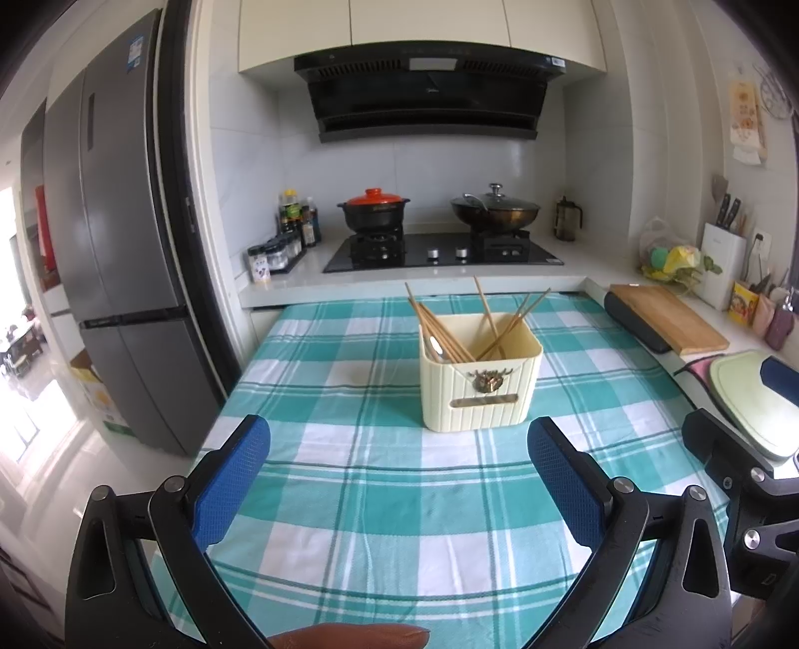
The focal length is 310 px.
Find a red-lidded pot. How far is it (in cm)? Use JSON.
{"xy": [375, 210], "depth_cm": 93.7}
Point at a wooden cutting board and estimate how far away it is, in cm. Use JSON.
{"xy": [655, 305], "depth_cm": 55.8}
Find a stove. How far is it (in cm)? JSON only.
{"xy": [392, 248], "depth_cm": 100.4}
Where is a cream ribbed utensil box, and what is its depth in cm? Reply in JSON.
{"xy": [484, 393], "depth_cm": 38.8}
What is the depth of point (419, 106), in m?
0.922
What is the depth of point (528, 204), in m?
0.925
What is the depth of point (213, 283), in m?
0.734
